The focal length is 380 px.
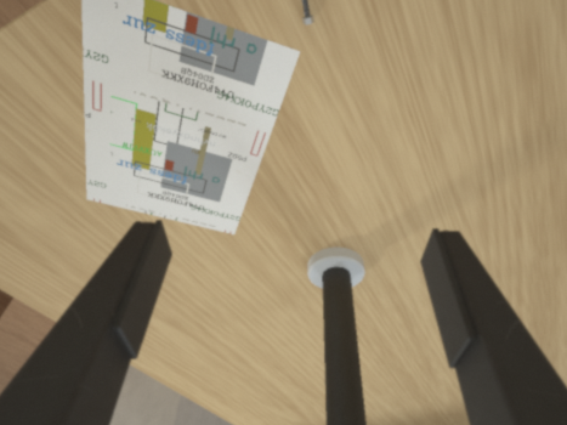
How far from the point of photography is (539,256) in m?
0.58

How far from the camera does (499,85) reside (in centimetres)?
38.4

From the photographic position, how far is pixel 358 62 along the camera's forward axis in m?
0.38

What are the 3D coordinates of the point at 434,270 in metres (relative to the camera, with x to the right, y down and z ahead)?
(0.043, 0.016, 0.107)

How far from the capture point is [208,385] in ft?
3.23

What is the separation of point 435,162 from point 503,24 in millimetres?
169

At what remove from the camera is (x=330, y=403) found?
45.0cm

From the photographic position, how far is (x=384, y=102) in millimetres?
406

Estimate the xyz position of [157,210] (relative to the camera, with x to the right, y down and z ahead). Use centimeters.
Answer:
(-17.9, -0.5, 54.6)

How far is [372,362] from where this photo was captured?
860 millimetres

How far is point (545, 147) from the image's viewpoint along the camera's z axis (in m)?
0.44

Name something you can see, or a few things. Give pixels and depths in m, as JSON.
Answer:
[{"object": "bolt", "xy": [306, 9], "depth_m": 0.335}]
